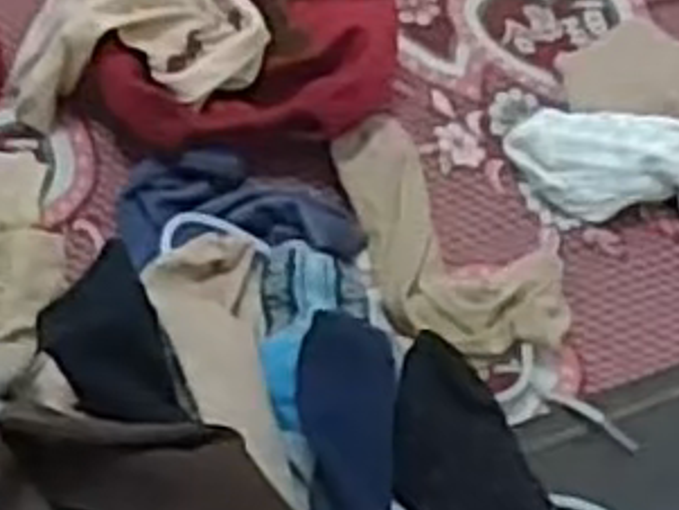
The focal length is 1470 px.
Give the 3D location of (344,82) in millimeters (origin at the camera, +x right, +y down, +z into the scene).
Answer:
(2, -79, 684)

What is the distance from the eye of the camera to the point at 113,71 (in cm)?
68.3

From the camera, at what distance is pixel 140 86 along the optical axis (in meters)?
0.676

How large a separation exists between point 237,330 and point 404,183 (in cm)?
15.1

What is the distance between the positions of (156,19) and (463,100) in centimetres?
17.5

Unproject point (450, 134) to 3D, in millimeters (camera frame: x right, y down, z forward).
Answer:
(55, -60, 751)

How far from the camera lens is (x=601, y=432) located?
60.7 cm

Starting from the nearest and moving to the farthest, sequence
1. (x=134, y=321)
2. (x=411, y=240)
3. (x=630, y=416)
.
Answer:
(x=134, y=321) < (x=630, y=416) < (x=411, y=240)

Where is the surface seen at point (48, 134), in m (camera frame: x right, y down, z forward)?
(-0.144, -0.060, 0.726)

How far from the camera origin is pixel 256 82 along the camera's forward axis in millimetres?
703

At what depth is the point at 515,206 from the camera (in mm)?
725

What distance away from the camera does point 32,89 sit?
705 millimetres

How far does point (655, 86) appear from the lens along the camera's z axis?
0.741 meters

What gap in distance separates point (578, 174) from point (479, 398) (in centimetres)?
17.3

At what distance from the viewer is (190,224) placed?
65.7 cm

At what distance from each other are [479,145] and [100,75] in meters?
0.192

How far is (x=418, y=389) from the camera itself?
57.2cm

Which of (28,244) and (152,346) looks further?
(28,244)

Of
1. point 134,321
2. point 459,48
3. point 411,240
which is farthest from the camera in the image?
point 459,48

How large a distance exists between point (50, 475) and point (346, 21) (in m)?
0.313

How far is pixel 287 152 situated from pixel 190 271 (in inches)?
4.98

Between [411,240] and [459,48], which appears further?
[459,48]
